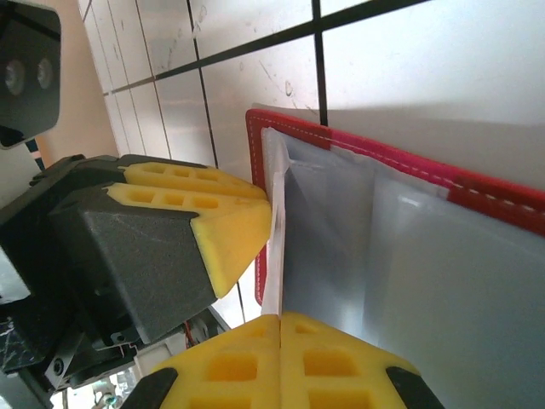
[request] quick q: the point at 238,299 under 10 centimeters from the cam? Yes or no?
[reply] No.
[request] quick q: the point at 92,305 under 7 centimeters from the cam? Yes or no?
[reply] No.
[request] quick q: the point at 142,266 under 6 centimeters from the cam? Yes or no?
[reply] No.
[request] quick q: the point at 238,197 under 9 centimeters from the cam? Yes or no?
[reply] No.
